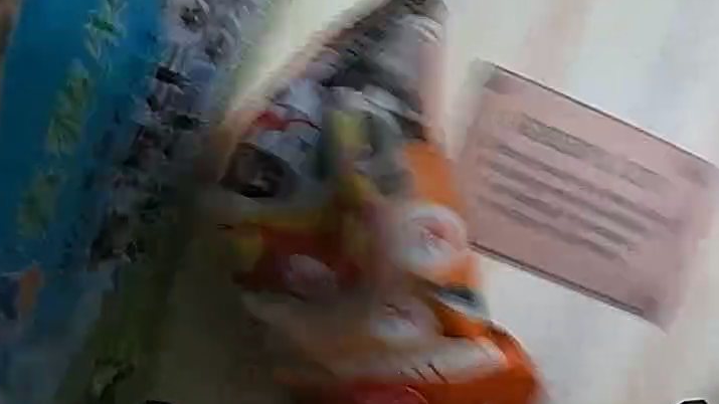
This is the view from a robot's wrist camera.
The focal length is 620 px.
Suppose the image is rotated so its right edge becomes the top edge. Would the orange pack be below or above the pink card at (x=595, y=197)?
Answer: Below.
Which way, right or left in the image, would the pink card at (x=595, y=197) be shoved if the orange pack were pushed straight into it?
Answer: Right.
